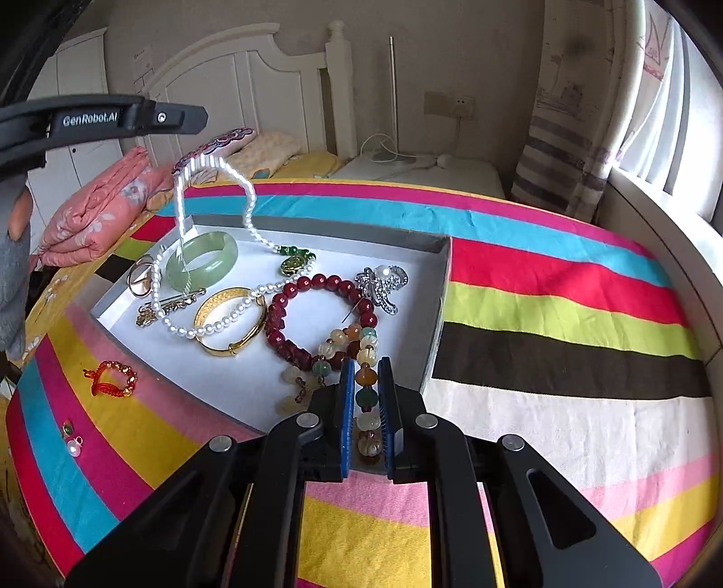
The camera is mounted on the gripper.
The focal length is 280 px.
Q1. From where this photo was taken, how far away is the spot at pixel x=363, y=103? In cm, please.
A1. Its depth is about 85.1 cm.

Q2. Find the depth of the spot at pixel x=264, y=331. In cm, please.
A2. Somewhere near 18.3 cm.

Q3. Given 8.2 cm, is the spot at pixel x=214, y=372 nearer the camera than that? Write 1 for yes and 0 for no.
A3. 0

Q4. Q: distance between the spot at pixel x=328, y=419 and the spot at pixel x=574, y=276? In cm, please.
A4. Straight line: 25.0 cm.

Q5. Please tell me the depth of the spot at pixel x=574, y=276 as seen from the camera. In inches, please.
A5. That's 8.1 in.

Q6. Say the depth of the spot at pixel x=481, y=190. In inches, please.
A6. Close to 26.7 in.

